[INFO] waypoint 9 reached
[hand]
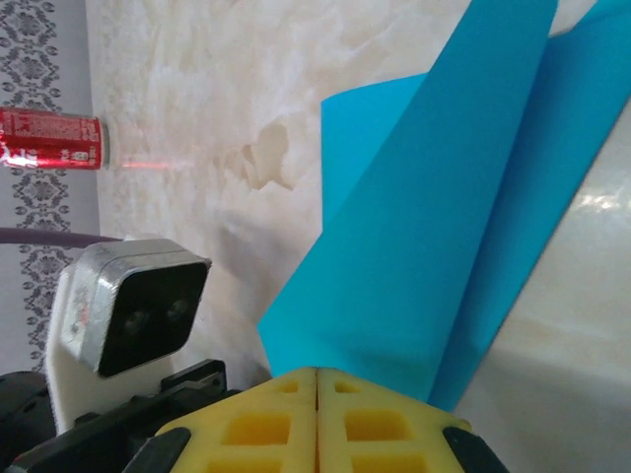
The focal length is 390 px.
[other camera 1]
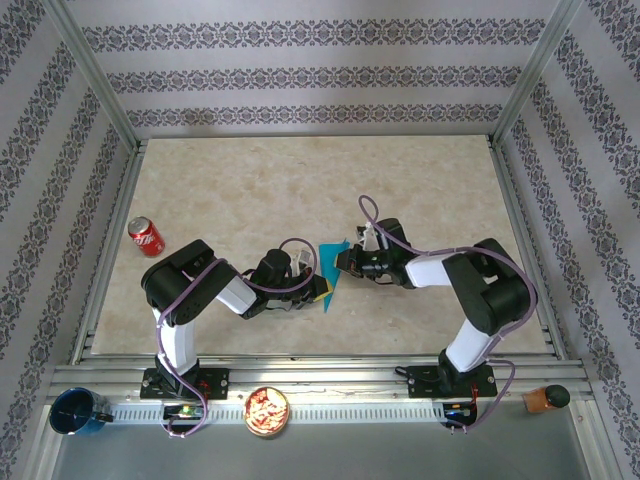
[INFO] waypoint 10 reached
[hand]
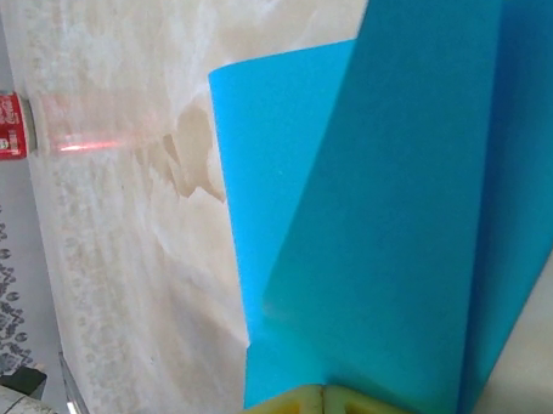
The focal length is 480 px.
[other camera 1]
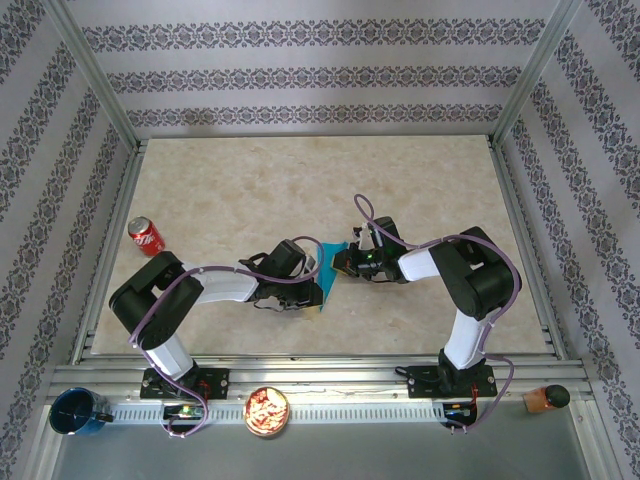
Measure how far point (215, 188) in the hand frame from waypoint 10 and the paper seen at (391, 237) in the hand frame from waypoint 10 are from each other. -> My estimate is 7.4 centimeters.
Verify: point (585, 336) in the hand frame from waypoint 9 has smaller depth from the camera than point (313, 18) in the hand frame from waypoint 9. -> yep
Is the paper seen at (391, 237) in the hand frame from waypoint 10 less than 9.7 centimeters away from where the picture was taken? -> yep
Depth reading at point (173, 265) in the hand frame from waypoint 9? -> Its depth is about 14.2 centimeters.
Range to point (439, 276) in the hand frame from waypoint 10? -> Estimated at 6.6 centimeters.
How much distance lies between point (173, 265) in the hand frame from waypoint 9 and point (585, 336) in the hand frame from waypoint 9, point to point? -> That's roughly 12.5 centimeters.
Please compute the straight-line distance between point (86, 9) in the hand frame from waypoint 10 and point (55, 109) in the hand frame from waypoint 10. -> My estimate is 14.8 centimeters.
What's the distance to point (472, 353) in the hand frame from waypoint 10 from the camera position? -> I'd estimate 6.5 centimeters.
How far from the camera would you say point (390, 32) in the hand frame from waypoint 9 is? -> Around 10.4 centimeters.
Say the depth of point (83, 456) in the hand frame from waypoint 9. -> Estimated at 12.6 centimeters.
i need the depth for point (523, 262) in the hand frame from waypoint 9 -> The camera is 8.0 centimeters from point (523, 262) in the hand frame from waypoint 9.
